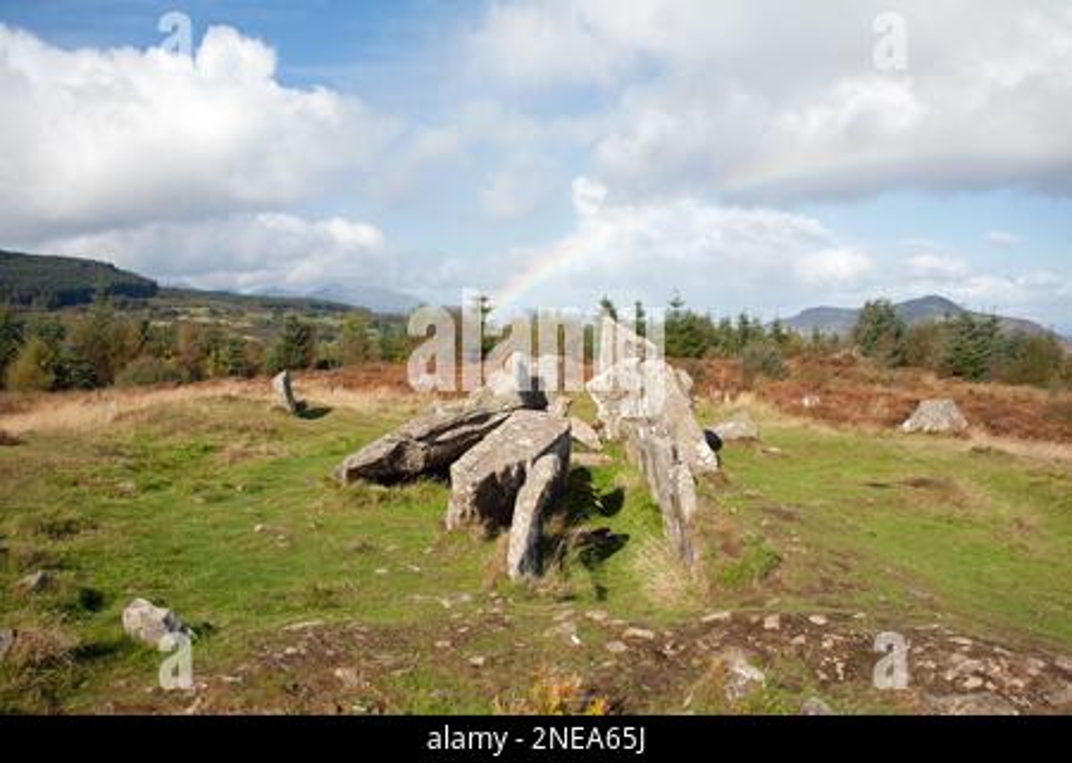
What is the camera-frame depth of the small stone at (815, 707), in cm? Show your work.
Edges: (799, 711), (834, 711)
Actual span parallel to the image plane ≈ 26.6 cm
Span in the image = 834 - 799 = 35 px
Focal length ≈ 810 px
Distance = focal length · actual span / span in the image = 810 · 26.6 / 35 = 615.6 cm
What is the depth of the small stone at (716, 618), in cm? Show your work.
Edges: (700, 620), (732, 614)
Actual span parallel to the image plane ≈ 32.2 cm
Span in the image = √((732 - 700)² + (620 - 614)²) = 33 px
Distance = focal length · actual span / span in the image = 810 · 32.2 / 33 = 790.4 cm
